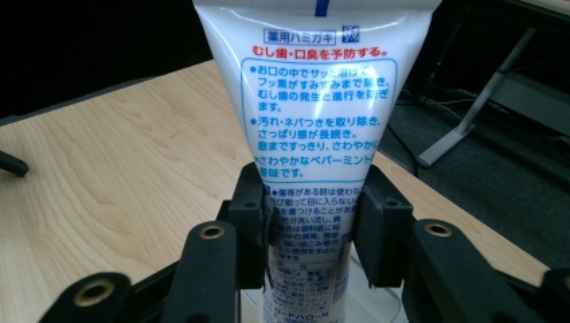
**between the spot at <461, 206> and the white toothpaste tube at <316, 101> which is further from camera
a) the spot at <461, 206> b) the white toothpaste tube at <316, 101>**
a)

**between the spot at <88, 195> and the spot at <237, 140> which is further from camera
a) the spot at <88, 195> b) the spot at <237, 140>**
b)

**between the spot at <53, 276> and the spot at <85, 139> which is further from camera
a) the spot at <85, 139> b) the spot at <53, 276>**
a)

